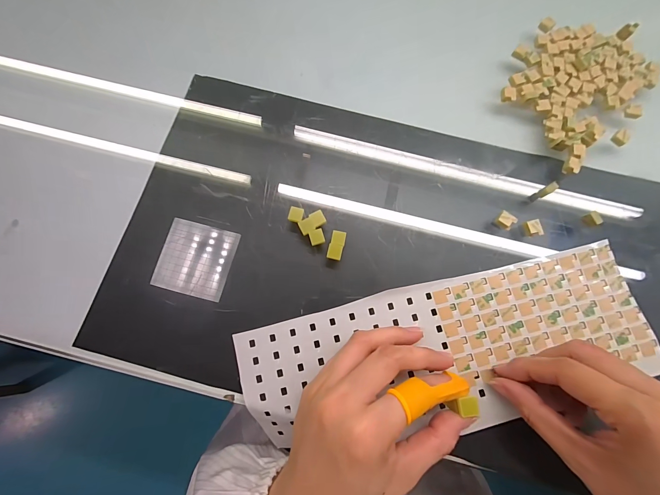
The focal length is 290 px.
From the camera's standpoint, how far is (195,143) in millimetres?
926

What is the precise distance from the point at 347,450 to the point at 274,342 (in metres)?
0.086

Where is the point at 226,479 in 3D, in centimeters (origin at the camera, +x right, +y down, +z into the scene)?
(-7.2, 16.1, 20.0)

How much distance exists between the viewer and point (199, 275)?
256.6cm

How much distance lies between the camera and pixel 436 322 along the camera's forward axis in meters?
0.211

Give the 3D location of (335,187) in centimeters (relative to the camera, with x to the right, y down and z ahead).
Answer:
(1.6, -21.6, 105.2)

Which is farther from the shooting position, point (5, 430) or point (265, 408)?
point (5, 430)

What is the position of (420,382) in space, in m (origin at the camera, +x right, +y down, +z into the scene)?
(0.051, 0.076, 0.166)

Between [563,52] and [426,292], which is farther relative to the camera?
[563,52]

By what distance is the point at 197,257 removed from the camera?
2.587 m

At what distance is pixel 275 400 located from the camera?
19.6 centimetres

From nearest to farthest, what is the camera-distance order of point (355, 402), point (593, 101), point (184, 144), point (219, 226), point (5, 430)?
point (355, 402) → point (593, 101) → point (184, 144) → point (5, 430) → point (219, 226)

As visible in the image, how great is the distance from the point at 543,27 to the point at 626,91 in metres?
0.090

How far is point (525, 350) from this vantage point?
209 millimetres

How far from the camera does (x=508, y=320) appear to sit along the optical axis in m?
0.214

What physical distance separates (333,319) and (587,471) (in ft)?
0.519

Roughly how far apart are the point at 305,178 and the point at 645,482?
3.314 ft

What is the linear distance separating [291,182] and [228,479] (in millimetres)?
949

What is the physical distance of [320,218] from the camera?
0.221 meters

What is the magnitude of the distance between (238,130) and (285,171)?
0.656 feet

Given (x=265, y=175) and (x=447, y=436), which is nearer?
(x=447, y=436)

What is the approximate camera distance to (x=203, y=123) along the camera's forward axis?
917 mm

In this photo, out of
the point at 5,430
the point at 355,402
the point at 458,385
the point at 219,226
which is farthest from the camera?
the point at 219,226
